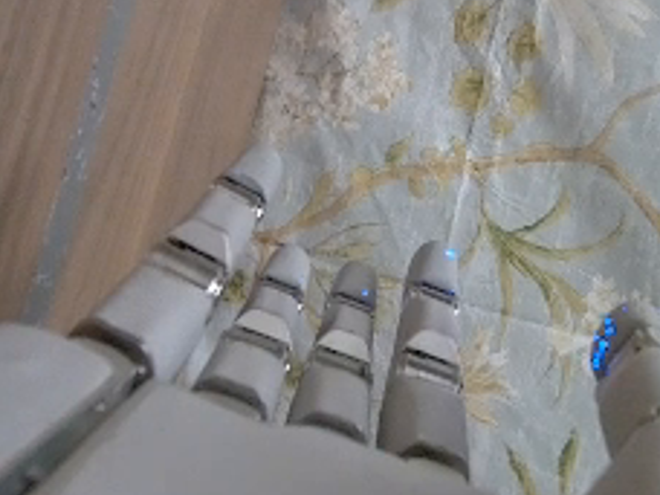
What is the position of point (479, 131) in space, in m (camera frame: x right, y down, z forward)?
(0.119, -0.083, 0.503)

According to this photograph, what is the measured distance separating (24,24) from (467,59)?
37.6 cm

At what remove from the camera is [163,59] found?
0.302 m

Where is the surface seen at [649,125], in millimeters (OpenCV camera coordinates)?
(248, -86, 486)

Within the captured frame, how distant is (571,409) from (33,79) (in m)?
0.441

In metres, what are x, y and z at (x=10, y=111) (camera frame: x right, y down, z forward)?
(-0.092, -0.036, 0.196)

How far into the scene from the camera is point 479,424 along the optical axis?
1.629 feet

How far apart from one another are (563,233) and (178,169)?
304 millimetres

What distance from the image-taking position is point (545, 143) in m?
0.500

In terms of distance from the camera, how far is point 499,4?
0.502m

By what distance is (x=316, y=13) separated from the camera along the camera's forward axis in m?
0.511

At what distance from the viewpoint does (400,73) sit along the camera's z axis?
0.506 m

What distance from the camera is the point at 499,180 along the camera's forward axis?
1.647ft

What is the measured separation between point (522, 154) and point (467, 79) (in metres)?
0.070

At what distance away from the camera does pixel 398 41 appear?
0.508m

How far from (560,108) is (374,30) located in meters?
0.155

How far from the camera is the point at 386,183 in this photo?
0.503 metres

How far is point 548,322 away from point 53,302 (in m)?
0.376
